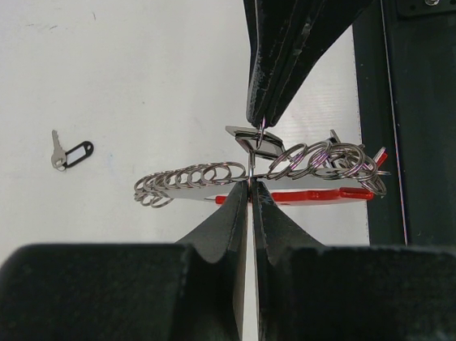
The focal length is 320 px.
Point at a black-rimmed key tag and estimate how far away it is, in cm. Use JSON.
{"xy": [83, 151], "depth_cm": 40.4}
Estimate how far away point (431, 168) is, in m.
0.317
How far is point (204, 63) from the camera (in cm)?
39.4
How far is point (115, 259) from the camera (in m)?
0.033
